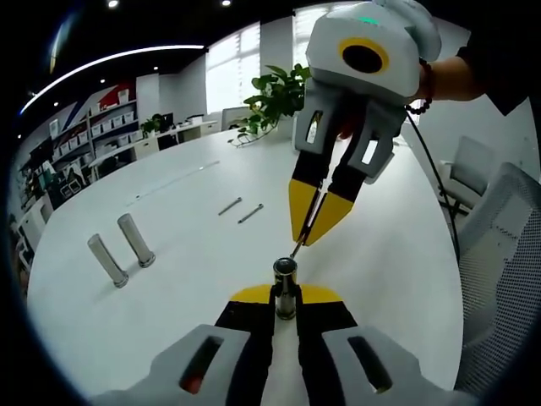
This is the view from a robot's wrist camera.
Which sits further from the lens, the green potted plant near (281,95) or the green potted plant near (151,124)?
the green potted plant near (151,124)
